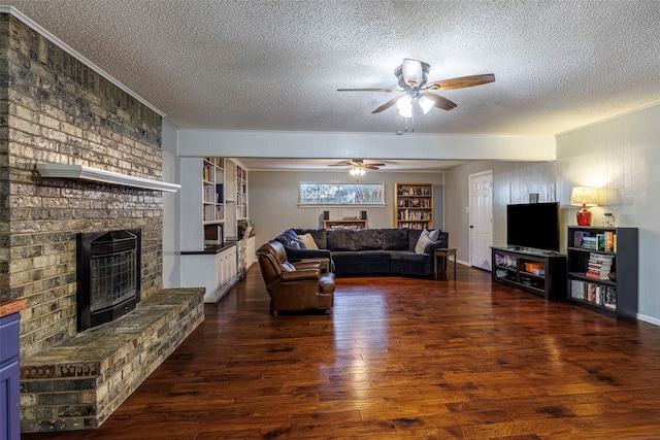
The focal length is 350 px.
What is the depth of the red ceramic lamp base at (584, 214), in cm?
453.9
